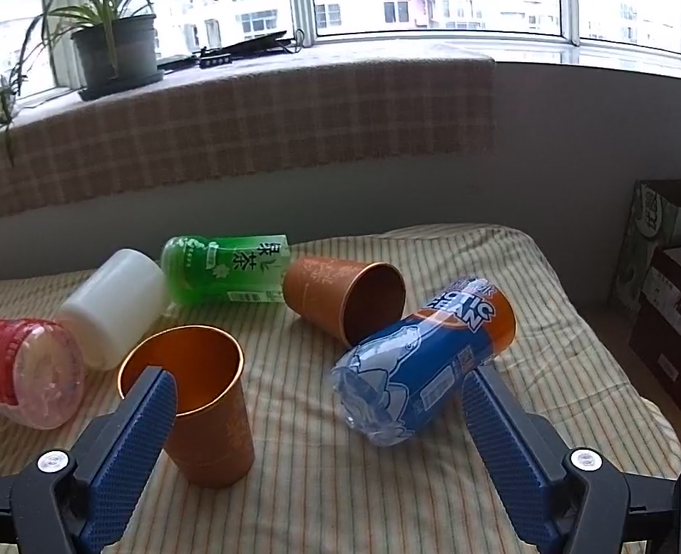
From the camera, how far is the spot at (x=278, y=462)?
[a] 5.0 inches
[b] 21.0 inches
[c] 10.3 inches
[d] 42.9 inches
[c]
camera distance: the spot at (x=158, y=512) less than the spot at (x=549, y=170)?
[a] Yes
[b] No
[a]
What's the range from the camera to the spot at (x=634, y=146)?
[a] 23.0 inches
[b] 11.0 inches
[a]
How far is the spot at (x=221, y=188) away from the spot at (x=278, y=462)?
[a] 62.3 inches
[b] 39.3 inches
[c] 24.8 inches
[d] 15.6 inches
[d]
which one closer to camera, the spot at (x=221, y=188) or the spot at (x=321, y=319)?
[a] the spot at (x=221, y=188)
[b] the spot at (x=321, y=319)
[b]
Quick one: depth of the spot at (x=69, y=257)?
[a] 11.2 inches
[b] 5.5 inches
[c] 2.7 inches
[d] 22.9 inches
[d]
